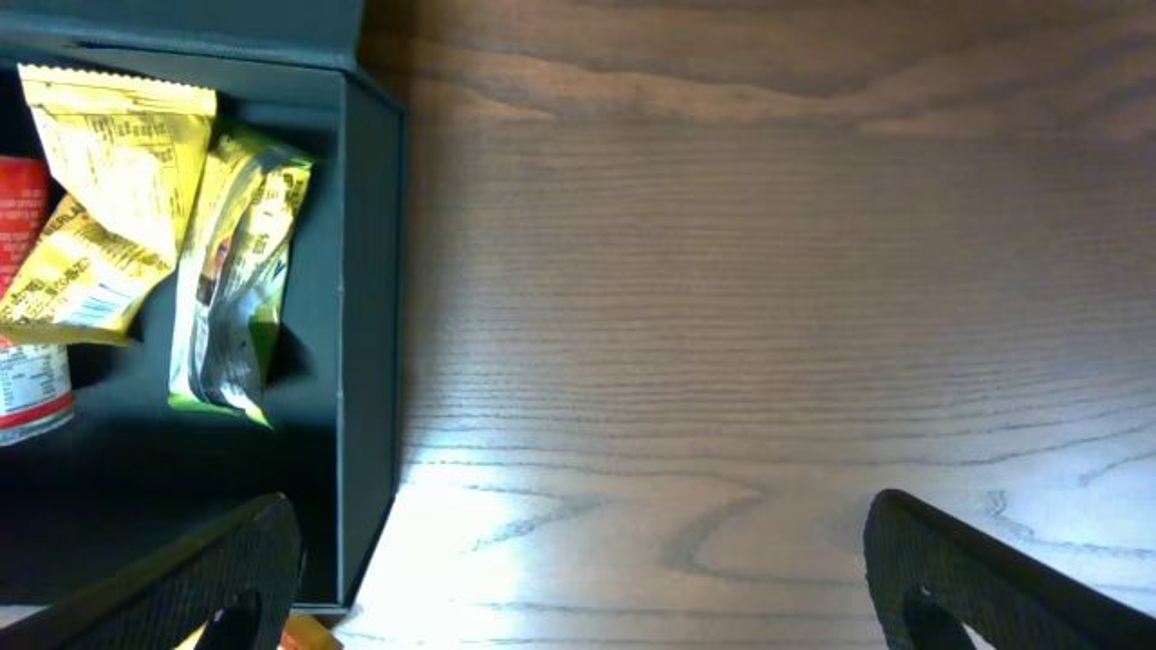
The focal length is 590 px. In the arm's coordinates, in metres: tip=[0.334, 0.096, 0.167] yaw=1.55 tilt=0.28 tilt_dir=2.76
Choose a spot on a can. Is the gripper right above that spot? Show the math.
Can: at (38, 399)
Going straight down, the gripper lands at: (535, 332)
Gap right in the picture ≈ -0.185 m
Gap up in the picture ≈ -0.016 m
Picture right, in the arm's axes = (cos(yaw), sin(yaw)) = (cos(1.55), sin(1.55)) = (0.021, 1.000)
Picture up, in the arm's axes = (-sin(yaw), cos(yaw)) = (-1.000, 0.021)
Move = gap right × picture right + gap up × picture up = -0.185 × (0.021, 1.000) + (-0.016) × (-1.000, 0.021) = (0.012, -0.185) m
Target = tip + move = (0.334, 0.096) + (0.012, -0.185) = (0.346, -0.089) m
Length of the move = √(0.012² + (-0.185)²) = 0.185 m
Lined up (within 0.02 m)? 0.185 ≥ 0.02, so no
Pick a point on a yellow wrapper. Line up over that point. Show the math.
Yellow wrapper: at (121, 125)
Going straight down, the gripper lands at: (535, 332)
Gap right in the picture ≈ -0.141 m
Gap up in the picture ≈ 0.081 m
Picture right, in the arm's axes = (cos(yaw), sin(yaw)) = (cos(1.55), sin(1.55)) = (0.021, 1.000)
Picture up, in the arm's axes = (-sin(yaw), cos(yaw)) = (-1.000, 0.021)
Move = gap right × picture right + gap up × picture up = -0.141 × (0.021, 1.000) + 0.081 × (-1.000, 0.021) = (-0.084, -0.139) m
Target = tip + move = (0.334, 0.096) + (-0.084, -0.139) = (0.250, -0.043) m
Length of the move = √((-0.084)² + (-0.139)²) = 0.162 m
Lined up before moving (within 0.02 m)? 0.162 ≥ 0.02, so no
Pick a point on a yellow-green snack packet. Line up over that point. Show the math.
Yellow-green snack packet: at (255, 181)
Going straight down, the gripper lands at: (535, 332)
Gap right in the picture ≈ -0.104 m
Gap up in the picture ≈ 0.064 m
Picture right, in the arm's axes = (cos(yaw), sin(yaw)) = (cos(1.55), sin(1.55)) = (0.021, 1.000)
Picture up, in the arm's axes = (-sin(yaw), cos(yaw)) = (-1.000, 0.021)
Move = gap right × picture right + gap up × picture up = -0.104 × (0.021, 1.000) + 0.064 × (-1.000, 0.021) = (-0.066, -0.103) m
Target = tip + move = (0.334, 0.096) + (-0.066, -0.103) = (0.268, -0.007) m
Length of the move = √((-0.066)² + (-0.103)²) = 0.122 m
Lined up before moving (within 0.02 m)? 0.122 ≥ 0.02, so no
